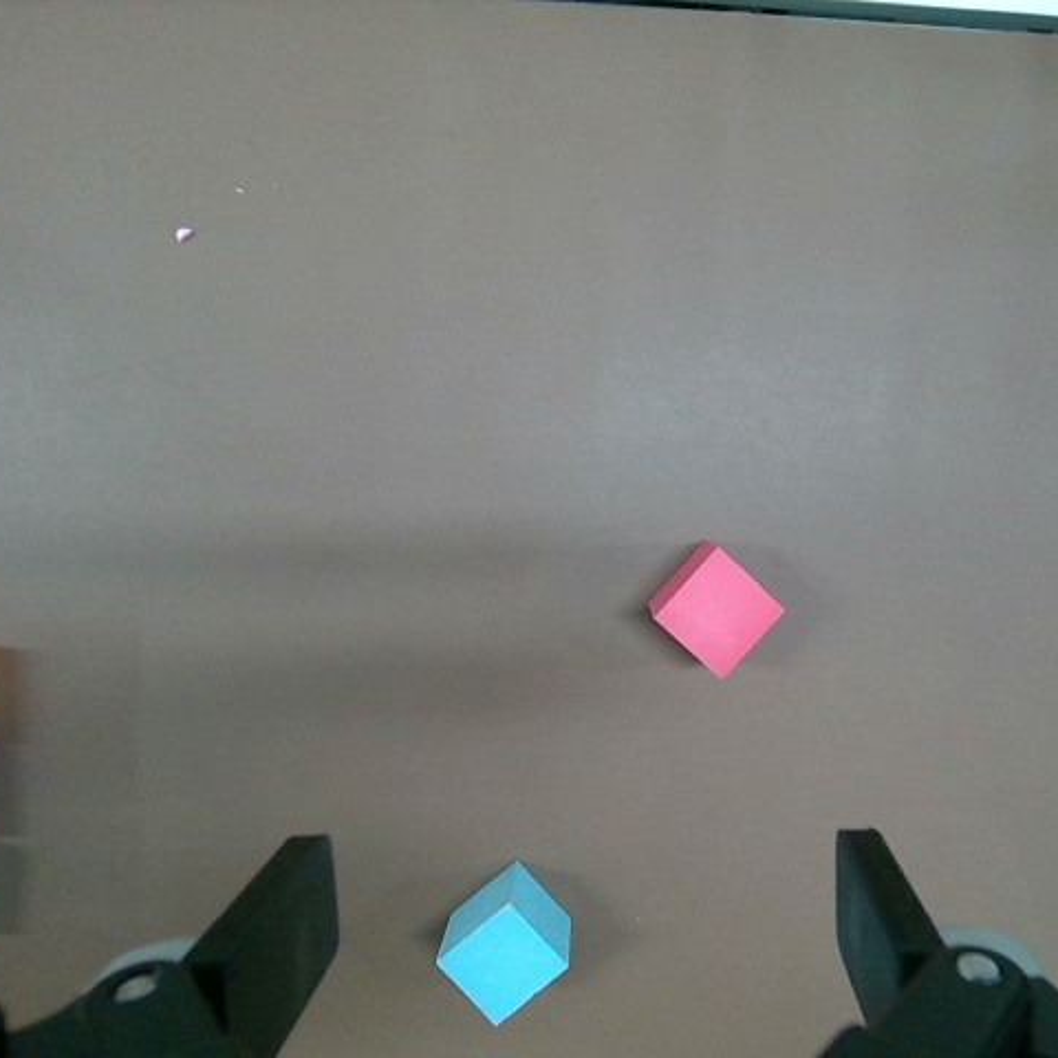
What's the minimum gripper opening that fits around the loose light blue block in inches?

3.1 in

